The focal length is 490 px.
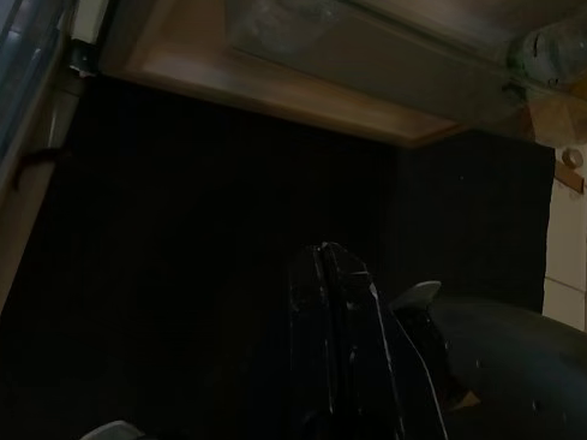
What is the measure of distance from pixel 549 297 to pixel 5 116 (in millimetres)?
981

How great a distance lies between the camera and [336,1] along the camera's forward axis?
274 mm

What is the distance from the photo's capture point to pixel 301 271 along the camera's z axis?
0.089 m

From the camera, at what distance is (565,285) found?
0.997 meters

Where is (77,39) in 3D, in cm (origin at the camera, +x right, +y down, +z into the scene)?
(-23.5, -19.7, 52.1)

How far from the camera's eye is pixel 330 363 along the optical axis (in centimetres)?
7.1

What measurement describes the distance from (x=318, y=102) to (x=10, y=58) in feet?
1.332

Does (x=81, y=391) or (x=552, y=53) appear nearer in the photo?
(x=552, y=53)

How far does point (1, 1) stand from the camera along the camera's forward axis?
0.952 feet

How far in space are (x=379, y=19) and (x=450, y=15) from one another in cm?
17.4

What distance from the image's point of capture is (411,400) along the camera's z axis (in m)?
0.066

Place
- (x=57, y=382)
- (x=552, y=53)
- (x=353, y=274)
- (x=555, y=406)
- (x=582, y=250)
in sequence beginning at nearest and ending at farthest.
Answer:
(x=353, y=274), (x=555, y=406), (x=552, y=53), (x=57, y=382), (x=582, y=250)

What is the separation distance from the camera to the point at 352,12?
283 mm

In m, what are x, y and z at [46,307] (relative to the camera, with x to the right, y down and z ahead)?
(-0.265, 0.093, 0.519)

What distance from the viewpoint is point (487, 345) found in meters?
0.324

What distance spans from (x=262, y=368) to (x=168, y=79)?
0.531 metres

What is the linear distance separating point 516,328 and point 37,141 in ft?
1.657

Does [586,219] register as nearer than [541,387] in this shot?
No

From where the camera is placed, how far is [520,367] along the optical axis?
29.7 cm

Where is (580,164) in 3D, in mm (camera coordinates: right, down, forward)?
(641, -125, 1062)

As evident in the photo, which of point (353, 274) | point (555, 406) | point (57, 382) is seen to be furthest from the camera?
point (57, 382)

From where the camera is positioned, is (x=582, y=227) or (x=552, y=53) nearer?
(x=552, y=53)
